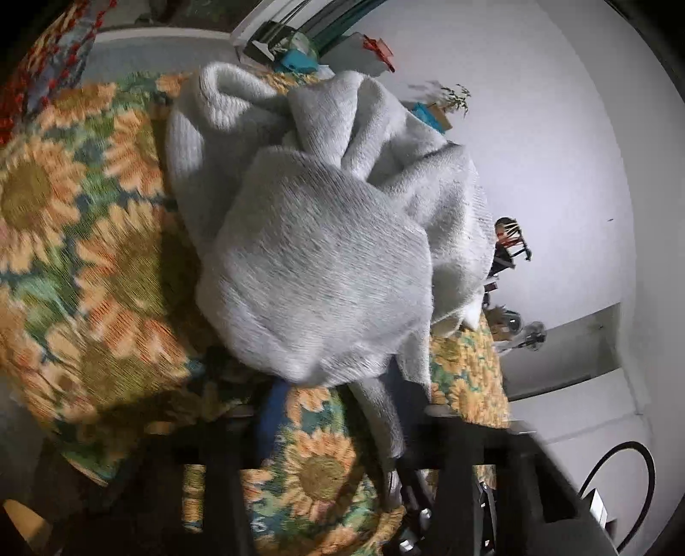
(1) From the camera, how far is the spot at pixel (504, 306)?
Solution: 2.80 m
(2) Depth to the spot at pixel (512, 234), please.
Solution: 1.90 m
(3) I wonder if the spot at pixel (544, 270) is further away from the camera than the spot at pixel (542, 397).
Solution: no
(4) At what distance from the camera does the spot at pixel (519, 103) appear?
Solution: 1.50 m
